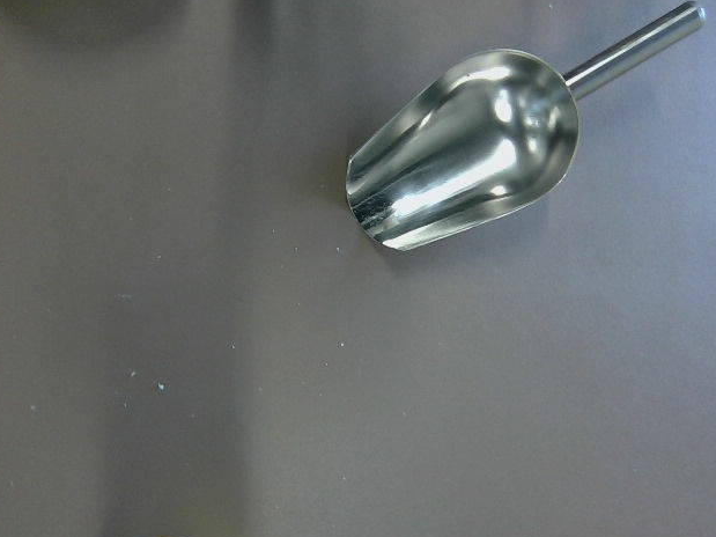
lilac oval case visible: no
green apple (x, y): not in this picture
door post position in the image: not found
